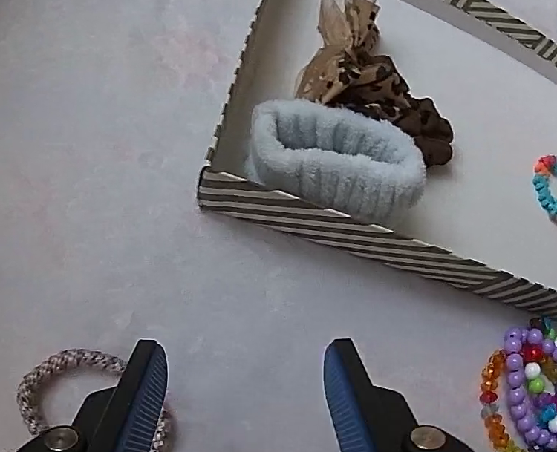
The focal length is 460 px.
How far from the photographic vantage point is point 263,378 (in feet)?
0.621

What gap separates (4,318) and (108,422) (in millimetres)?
121

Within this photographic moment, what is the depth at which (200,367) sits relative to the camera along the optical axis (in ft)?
0.604

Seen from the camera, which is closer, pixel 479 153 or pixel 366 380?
pixel 366 380

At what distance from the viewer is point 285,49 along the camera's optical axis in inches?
10.31

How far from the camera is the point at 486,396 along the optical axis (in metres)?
0.208

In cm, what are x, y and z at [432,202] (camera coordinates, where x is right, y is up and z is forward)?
(8.7, 1.3, 24.8)

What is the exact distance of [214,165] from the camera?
21.3 centimetres

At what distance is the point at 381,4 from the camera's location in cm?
30.9

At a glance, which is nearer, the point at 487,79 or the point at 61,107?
the point at 61,107

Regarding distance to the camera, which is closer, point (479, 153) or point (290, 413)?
point (290, 413)

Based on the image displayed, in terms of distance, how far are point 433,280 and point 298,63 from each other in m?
0.147

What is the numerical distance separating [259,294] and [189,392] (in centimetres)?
5.4

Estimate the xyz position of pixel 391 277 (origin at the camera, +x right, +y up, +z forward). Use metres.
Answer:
(0.057, -0.026, 0.224)

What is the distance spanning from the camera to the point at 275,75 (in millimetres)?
252

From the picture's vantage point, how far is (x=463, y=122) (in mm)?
282

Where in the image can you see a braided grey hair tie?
(38, 389)

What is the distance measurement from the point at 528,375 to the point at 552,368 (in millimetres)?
26
